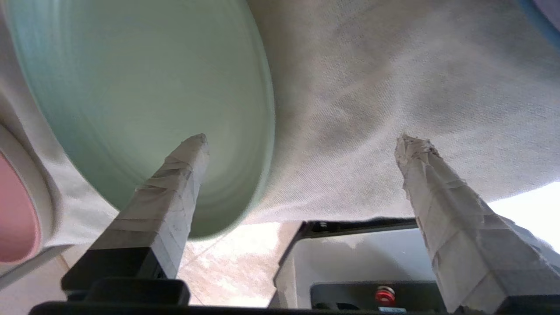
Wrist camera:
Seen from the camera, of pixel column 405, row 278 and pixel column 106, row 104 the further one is pixel column 405, row 278.
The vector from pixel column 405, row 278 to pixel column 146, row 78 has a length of 17 inches.
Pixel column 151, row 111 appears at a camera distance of 7 inches.
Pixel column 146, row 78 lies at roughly 7 inches from the camera.
